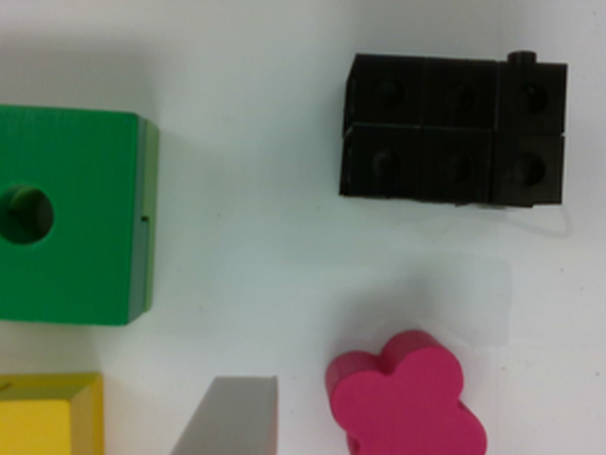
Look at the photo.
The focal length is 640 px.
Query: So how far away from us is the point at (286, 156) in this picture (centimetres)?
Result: 21.0 cm
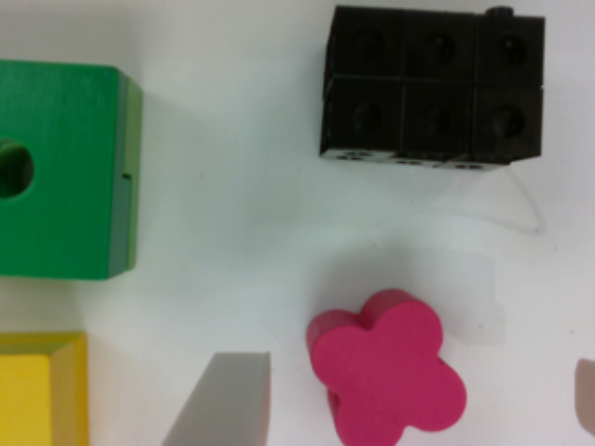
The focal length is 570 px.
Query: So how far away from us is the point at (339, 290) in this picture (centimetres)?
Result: 19.2 cm
